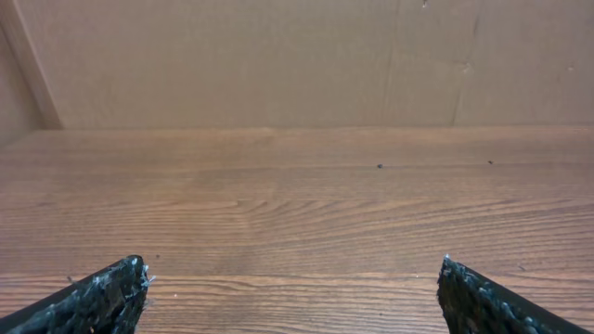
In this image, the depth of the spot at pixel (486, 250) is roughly 325 mm.
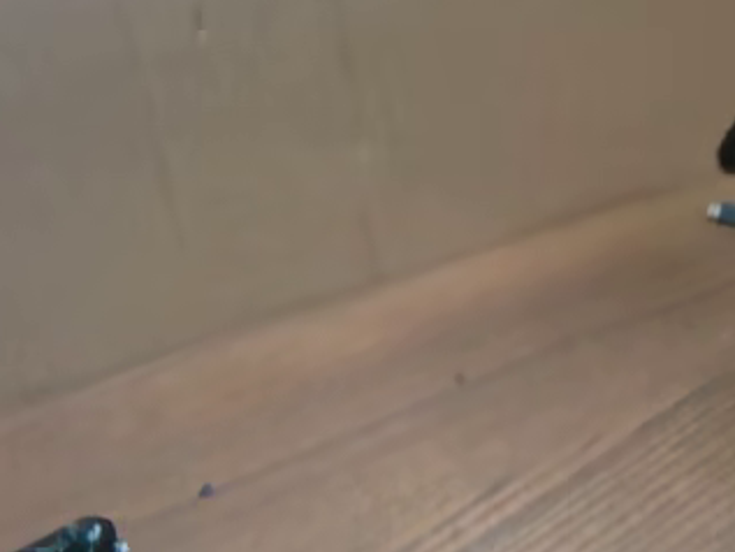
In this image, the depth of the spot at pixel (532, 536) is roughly 406 mm.
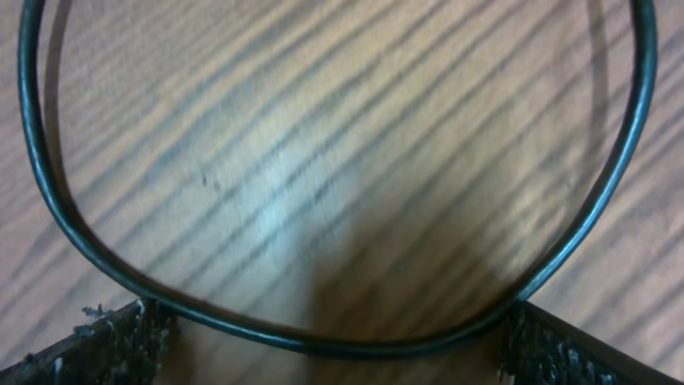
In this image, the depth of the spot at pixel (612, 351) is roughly 66 mm.
